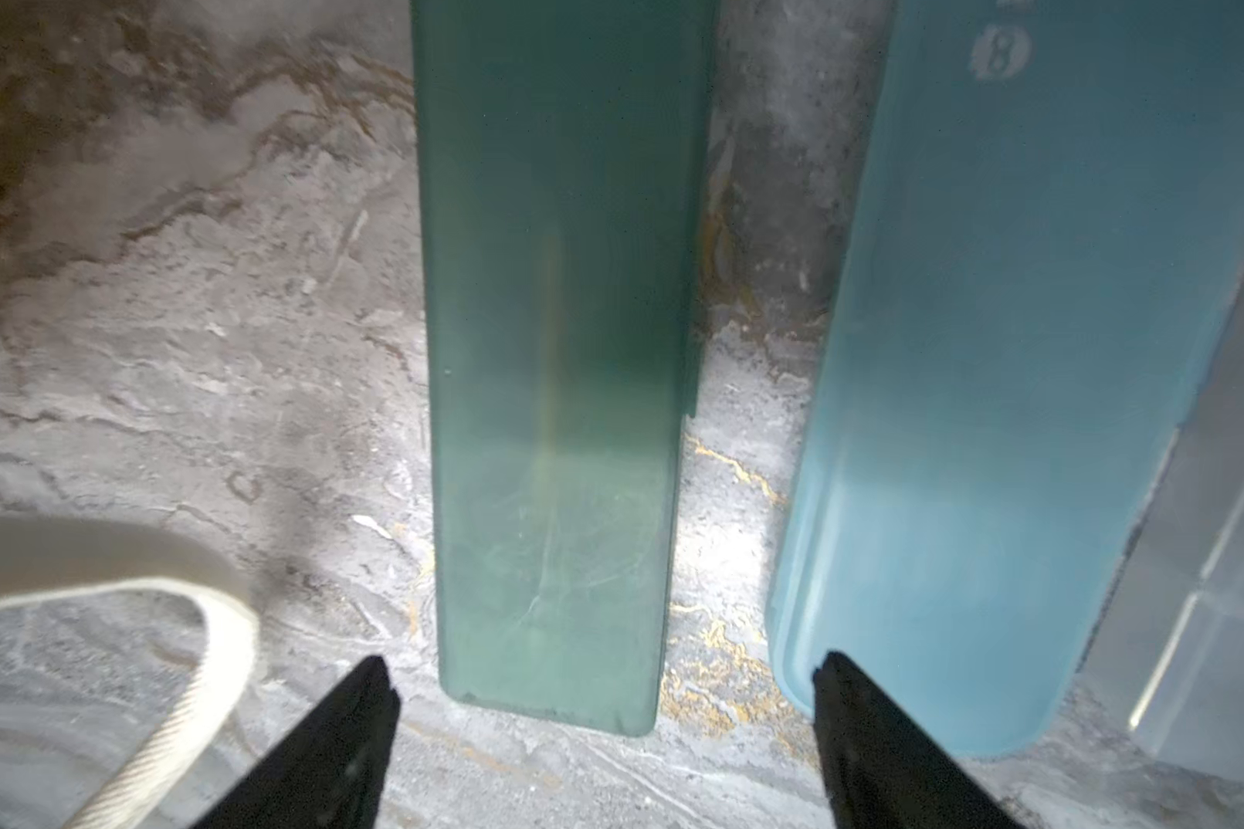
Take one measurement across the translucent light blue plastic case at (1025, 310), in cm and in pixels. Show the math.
Actual span: about 8.3 cm
Endpoints: (844, 262), (1211, 360)
Span in pixels = sqrt((1211 - 844)^2 + (360 - 262)^2) = 380 px
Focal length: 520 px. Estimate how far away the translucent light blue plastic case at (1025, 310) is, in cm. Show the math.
Depth = focal length * actual span / span in pixels = 520 * 8.3 / 380 = 11.4 cm
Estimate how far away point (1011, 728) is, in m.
0.140
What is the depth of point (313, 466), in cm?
18.2
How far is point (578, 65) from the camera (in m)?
0.116
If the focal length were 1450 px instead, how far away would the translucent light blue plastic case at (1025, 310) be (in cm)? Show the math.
Depth = focal length * actual span / span in pixels = 1450 * 8.3 / 380 = 31.7 cm
